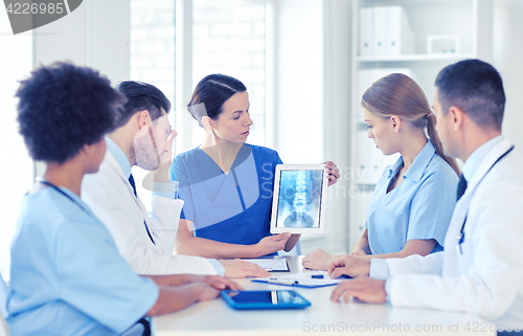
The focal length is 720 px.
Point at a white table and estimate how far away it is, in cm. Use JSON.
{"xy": [313, 318], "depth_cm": 186.0}
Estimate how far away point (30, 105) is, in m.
1.829
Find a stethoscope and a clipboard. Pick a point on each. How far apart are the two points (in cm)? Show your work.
Stethoscope: pixel (464, 221), depth ≈ 201.5 cm
Clipboard: pixel (303, 280), depth ≈ 225.4 cm
Gap across the image ≈ 48.1 cm
Depth gap = 225.4 - 201.5 = 23.9 cm
Distance = sqrt(gap across the image^2 + depth gap^2) = sqrt(48.1^2 + 23.9^2) = 53.7 cm
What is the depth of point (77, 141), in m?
1.857
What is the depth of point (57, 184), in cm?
186.5
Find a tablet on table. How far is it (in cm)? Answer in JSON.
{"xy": [265, 299], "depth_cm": 196.7}
